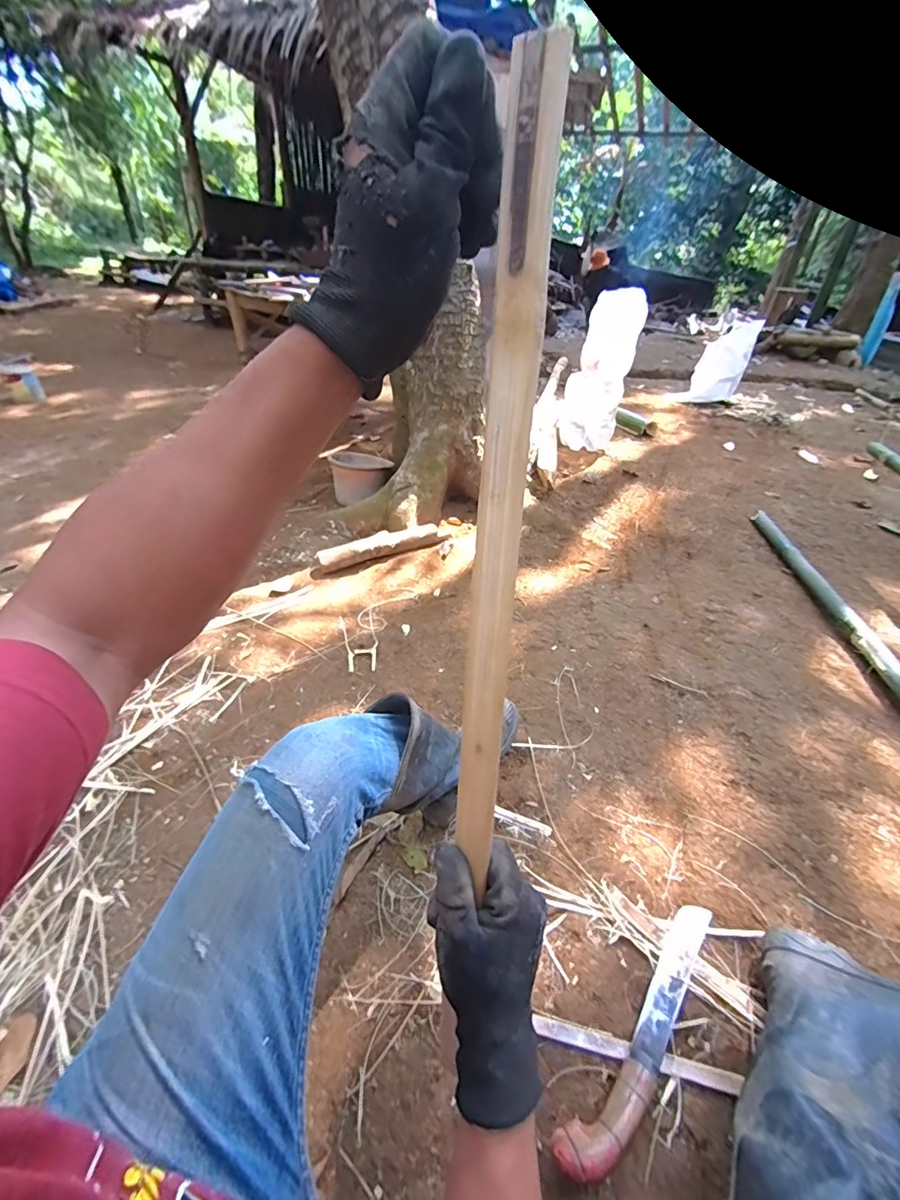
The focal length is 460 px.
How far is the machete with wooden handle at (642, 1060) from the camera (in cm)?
56.4
